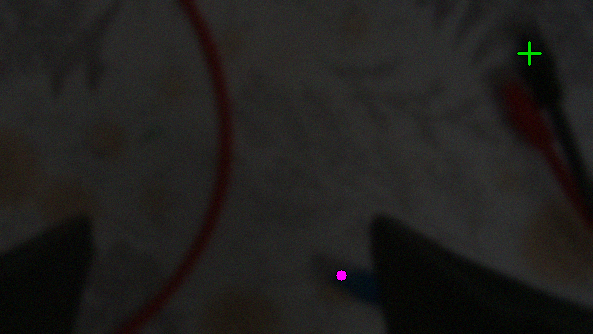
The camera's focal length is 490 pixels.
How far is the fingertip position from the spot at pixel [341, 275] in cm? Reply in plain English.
I estimate 11.1 cm.
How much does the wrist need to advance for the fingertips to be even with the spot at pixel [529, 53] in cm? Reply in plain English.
10.7 cm along the approach axis.
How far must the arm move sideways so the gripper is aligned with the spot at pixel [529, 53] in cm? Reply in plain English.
13.9 cm to the right to line up with the spot at pixel [529, 53].
